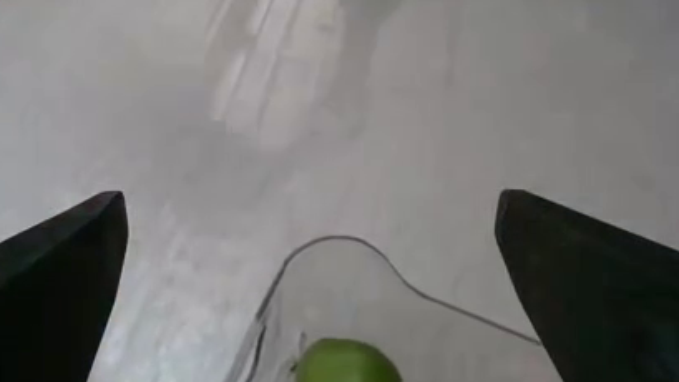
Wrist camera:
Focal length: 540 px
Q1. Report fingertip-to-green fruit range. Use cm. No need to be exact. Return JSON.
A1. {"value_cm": 18}

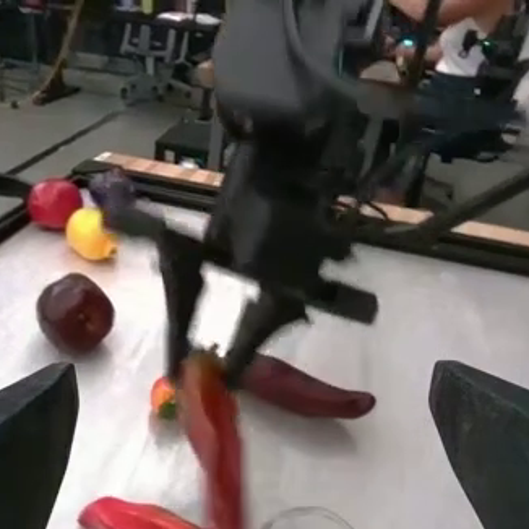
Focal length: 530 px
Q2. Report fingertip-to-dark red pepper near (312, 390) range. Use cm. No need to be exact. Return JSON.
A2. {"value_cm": 33}

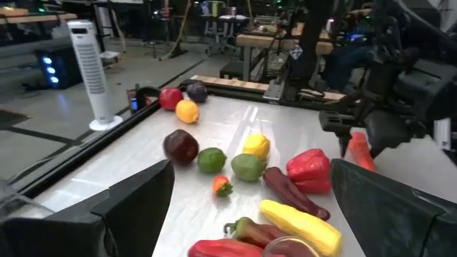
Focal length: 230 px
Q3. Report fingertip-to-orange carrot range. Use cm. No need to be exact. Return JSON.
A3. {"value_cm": 43}

